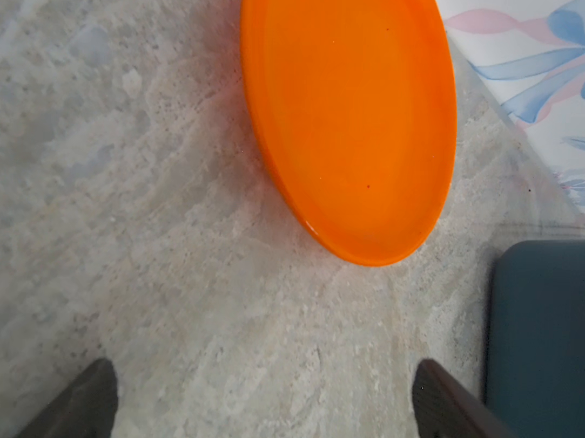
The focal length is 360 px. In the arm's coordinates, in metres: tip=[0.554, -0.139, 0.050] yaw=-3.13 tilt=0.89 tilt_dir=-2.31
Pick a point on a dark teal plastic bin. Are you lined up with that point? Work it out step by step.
Dark teal plastic bin: at (577, 360)
Where the gripper would land, going straight down: (209, 344)
Error right in the picture ≈ 0.206 m
Error up in the picture ≈ -0.035 m
Picture right, in the arm's axes = (cos(yaw), sin(yaw)) = (cos(-3.13), sin(-3.13)) = (-1.000, -0.012)
Picture up, in the arm's axes = (-sin(yaw), cos(yaw)) = (0.012, -1.000)
Move = error right × picture right + error up × picture up = 0.206 × (-1.000, -0.012) + (-0.035) × (0.012, -1.000) = (-0.206, 0.033) m
Goal = tip + move = (0.554, -0.139) + (-0.206, 0.033) = (0.348, -0.106) m
Distance to move = √((-0.206)² + 0.033²) = 0.209 m
Lined up (within 0.02 m)? 0.209 ≥ 0.02, so no
